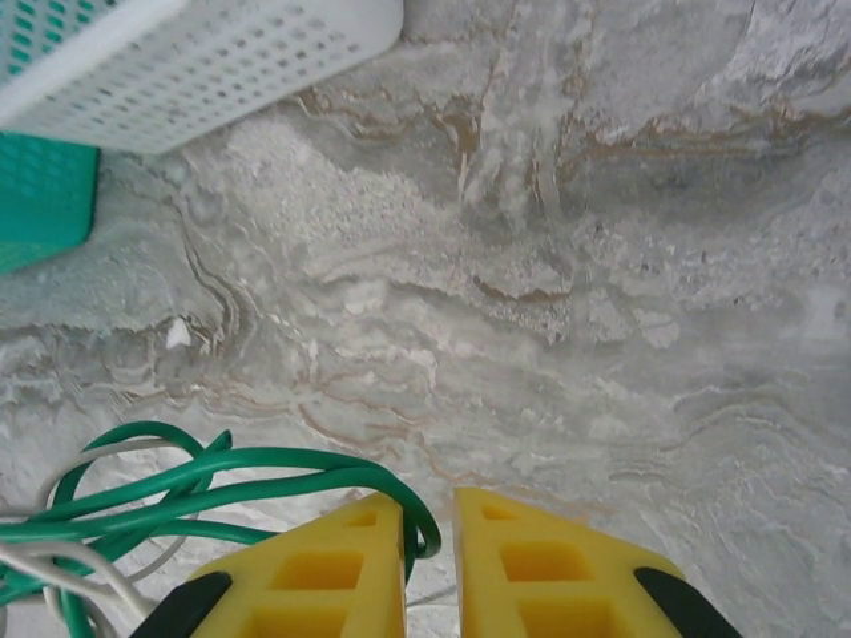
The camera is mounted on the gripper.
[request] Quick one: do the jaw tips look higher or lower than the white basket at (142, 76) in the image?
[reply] lower
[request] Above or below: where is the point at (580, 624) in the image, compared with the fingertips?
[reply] below
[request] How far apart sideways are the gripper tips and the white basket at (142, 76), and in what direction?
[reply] left by 5.0 inches
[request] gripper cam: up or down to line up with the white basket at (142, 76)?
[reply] up
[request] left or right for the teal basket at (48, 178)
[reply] left
